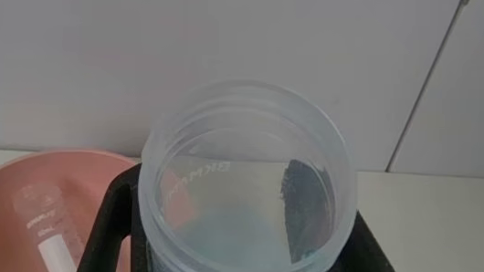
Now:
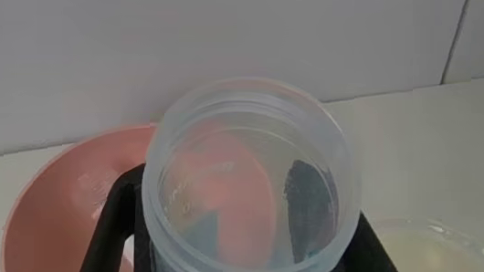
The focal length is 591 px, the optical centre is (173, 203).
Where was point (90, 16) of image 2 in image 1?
[67, 42]
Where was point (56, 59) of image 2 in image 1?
[29, 73]
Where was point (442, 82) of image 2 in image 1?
[386, 170]
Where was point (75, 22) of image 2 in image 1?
[52, 43]
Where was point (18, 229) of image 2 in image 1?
out of view
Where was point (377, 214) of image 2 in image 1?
out of view
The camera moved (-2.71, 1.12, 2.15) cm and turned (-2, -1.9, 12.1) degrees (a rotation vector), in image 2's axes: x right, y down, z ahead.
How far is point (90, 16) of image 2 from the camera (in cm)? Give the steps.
Same point in image 1: (67, 42)
Lens distortion: small
Corrected for the turn = (67, 42) rotated by (2, 1.9, -12.1) degrees = (52, 45)
Disparity in x = 52 - 90 = -38 px
Pixels from centre = 52 - 173 = -121 px
Depth = (focal length * move right - pixels from centre * move ahead) / disparity = (591 * (-2.71) - (-121) * 2.15) / (-38) = (-1601.61 - (-260.15)) / (-38) = -1341.46 / (-38) = 35.3 cm
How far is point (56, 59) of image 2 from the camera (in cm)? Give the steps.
Same point in image 1: (29, 73)
Lens distortion: small
Corrected for the turn = (29, 73) rotated by (2, 1.9, -12.1) degrees = (22, 84)
Disparity in x = 22 - 56 = -34 px
Pixels from centre = 22 - 173 = -151 px
Depth = (focal length * move right - pixels from centre * move ahead) / disparity = (591 * (-2.71) - (-151) * 2.15) / (-34) = (-1601.61 - (-324.65)) / (-34) = -1276.96 / (-34) = 37.6 cm
